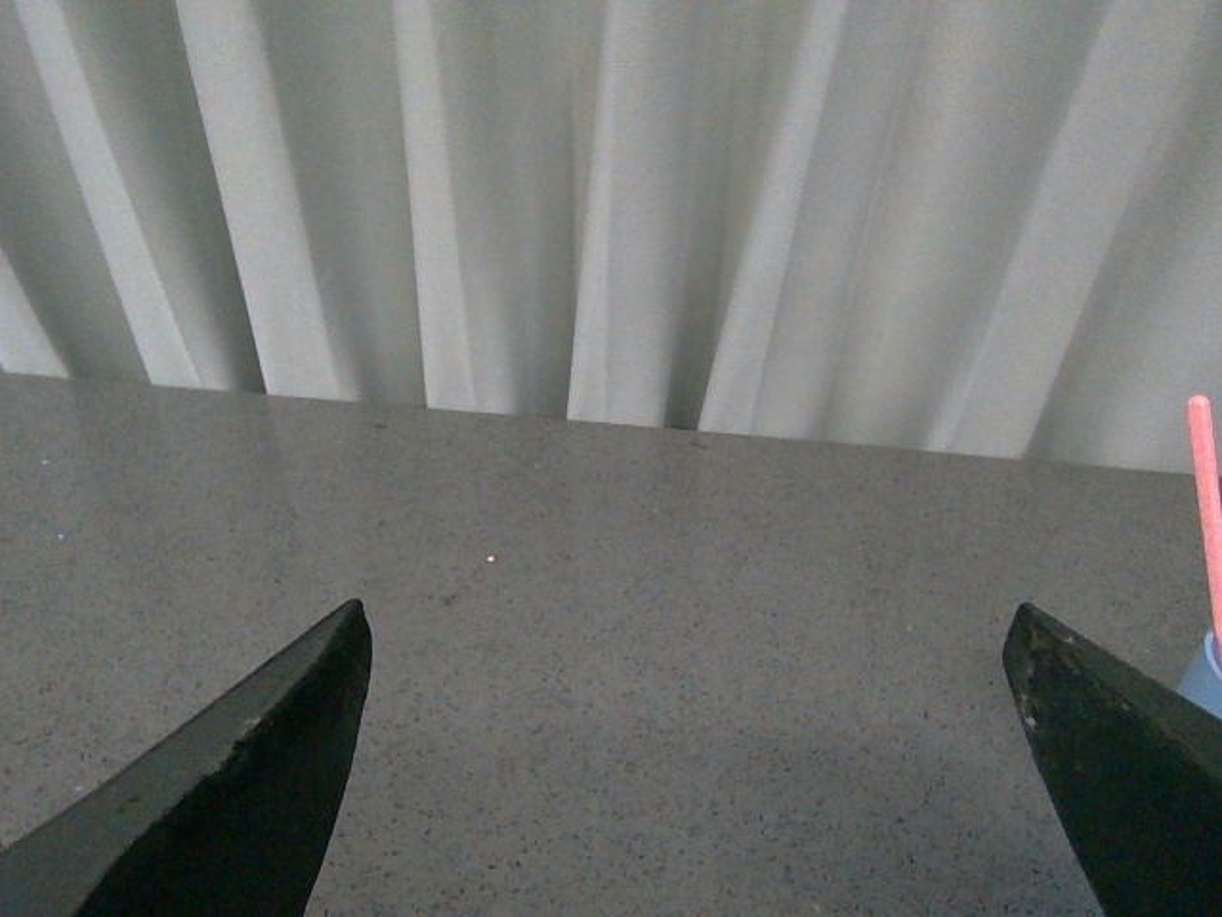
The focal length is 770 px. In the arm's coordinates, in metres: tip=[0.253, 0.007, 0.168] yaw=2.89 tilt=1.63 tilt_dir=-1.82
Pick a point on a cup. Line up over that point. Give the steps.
Cup: at (1203, 679)
Going straight down, the gripper lands: below the image
Offset right in the image ~ 0.254 m
Offset up in the image ~ 0.170 m
Image right, in the arm's axes = (cos(yaw), sin(yaw)) = (cos(2.89), sin(2.89)) = (-0.969, 0.249)
Image up, in the arm's axes = (-sin(yaw), cos(yaw)) = (-0.249, -0.969)
Move = offset right * image right + offset up * image up = 0.254 * (-0.969, 0.249) + 0.170 * (-0.249, -0.969) = (-0.288, -0.101) m
New position = tip + move = (0.253, 0.007) + (-0.288, -0.101) = (-0.035, -0.094) m
Distance to move = sqrt((-0.288)**2 + (-0.101)**2) = 0.305 m
Lined up before moving (within 0.02 m)? 0.305 >= 0.02, so no
